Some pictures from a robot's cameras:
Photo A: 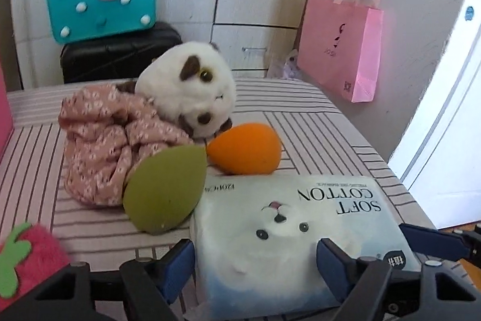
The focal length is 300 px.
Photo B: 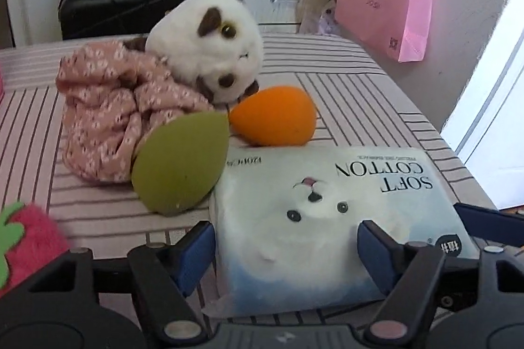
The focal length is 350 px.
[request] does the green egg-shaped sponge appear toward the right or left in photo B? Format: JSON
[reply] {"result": "left"}
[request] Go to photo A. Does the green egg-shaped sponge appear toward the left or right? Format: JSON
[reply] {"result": "left"}
